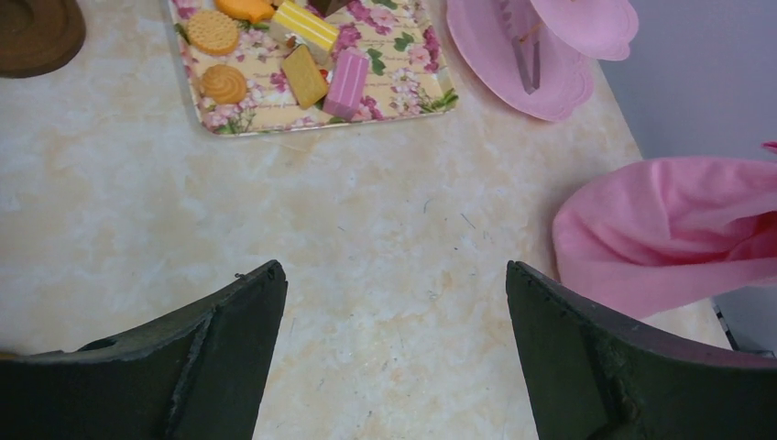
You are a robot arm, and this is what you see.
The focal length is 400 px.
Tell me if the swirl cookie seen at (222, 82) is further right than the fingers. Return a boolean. False
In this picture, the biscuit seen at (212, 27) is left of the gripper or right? Left
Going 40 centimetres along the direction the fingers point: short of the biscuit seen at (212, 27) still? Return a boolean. False
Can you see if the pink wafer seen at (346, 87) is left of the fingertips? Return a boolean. True
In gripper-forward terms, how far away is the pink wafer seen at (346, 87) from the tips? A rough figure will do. 29 centimetres
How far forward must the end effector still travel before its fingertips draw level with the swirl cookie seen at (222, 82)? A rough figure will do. 26 centimetres
